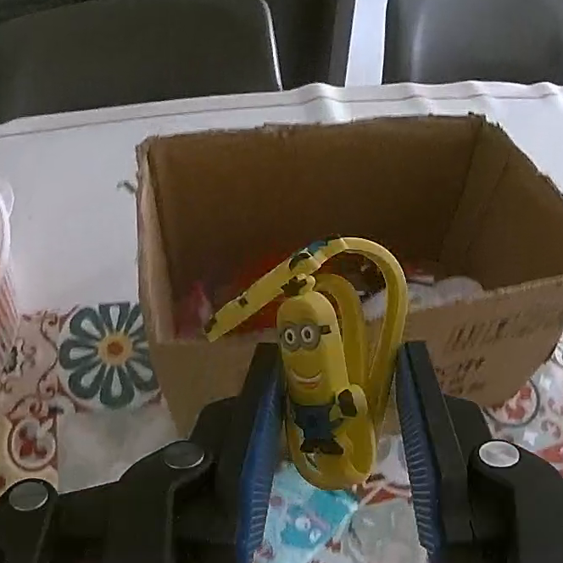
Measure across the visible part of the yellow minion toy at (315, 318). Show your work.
Physical span ≈ 4.3 cm
Endpoints: (279, 265), (382, 416)
Span in the image = √((382 - 279)² + (416 - 265)²) = 183 px
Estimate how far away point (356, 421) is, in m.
0.11
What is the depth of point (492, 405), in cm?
34.8
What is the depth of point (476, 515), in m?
0.07
